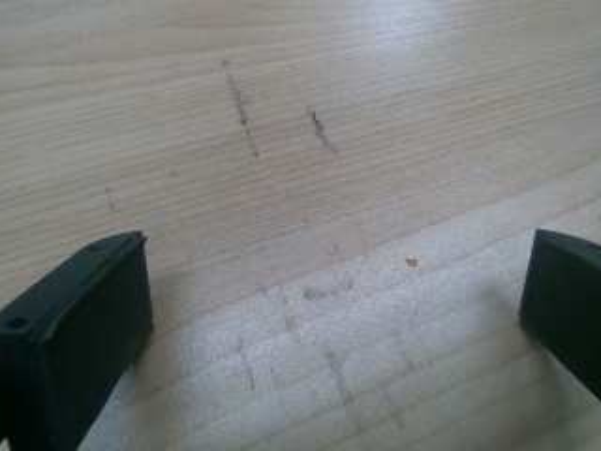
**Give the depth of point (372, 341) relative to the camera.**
9.6 cm.

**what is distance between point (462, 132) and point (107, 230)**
10.7 cm.

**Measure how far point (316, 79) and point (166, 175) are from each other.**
5.8 cm.

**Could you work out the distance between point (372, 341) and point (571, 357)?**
3.9 cm.

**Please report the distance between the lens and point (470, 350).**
9.6 cm.

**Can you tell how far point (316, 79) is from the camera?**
13.4 cm.

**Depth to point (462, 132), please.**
12.5 cm.

